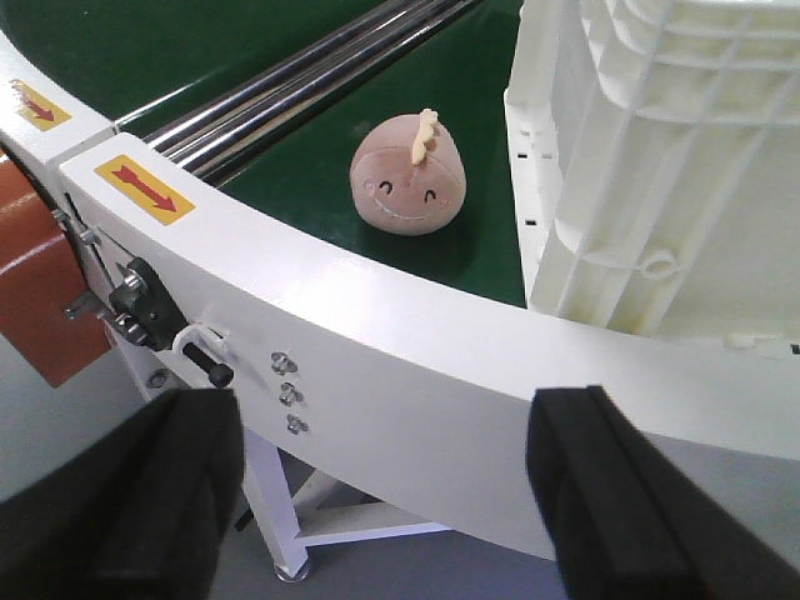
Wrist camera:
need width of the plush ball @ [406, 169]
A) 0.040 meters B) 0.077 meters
B)
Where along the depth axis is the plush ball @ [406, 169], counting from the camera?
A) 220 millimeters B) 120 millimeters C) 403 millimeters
C)
